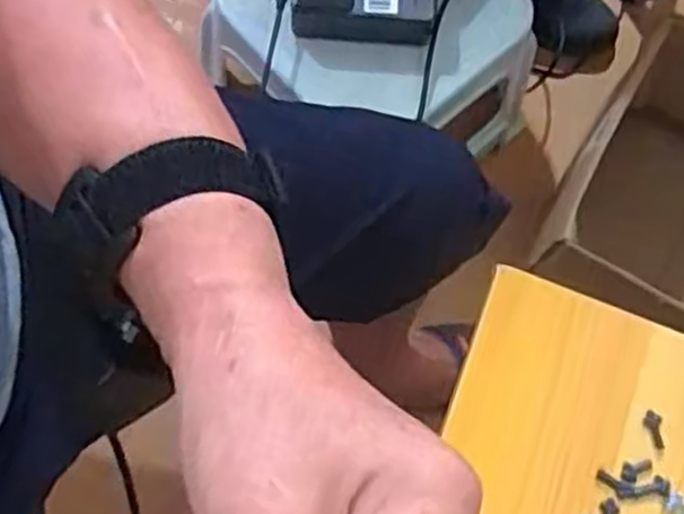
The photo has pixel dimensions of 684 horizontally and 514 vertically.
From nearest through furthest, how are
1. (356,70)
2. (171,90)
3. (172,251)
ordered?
(172,251) → (171,90) → (356,70)

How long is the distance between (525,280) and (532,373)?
0.053 m

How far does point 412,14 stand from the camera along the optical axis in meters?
0.779

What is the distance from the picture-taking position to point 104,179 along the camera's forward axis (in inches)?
11.16

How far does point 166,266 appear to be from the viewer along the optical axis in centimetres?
26.8

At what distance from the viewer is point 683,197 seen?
106.3cm

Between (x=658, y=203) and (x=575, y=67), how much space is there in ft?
0.672

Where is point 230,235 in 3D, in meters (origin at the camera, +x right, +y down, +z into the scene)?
(-0.034, -0.007, 0.269)

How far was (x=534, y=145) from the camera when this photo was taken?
3.583ft

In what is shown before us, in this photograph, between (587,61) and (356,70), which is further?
(587,61)

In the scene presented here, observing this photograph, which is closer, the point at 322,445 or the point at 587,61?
the point at 322,445

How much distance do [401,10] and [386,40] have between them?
4.6 cm

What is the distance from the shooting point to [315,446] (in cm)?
23.0

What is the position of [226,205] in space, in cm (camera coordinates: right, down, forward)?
(-3.6, -1.7, 27.4)

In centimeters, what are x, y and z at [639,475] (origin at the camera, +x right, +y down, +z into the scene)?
(16.1, 11.6, 47.9)

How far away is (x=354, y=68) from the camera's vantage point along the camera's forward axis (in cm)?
82.1

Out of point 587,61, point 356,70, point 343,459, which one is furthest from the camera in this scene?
point 587,61

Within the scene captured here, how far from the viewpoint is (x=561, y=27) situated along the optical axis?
3.369ft

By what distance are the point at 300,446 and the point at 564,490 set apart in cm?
28.9

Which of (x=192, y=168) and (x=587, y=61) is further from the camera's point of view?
(x=587, y=61)

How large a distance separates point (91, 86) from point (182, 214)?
0.060 meters

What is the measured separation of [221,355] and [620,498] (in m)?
0.308

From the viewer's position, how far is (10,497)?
48.8 cm
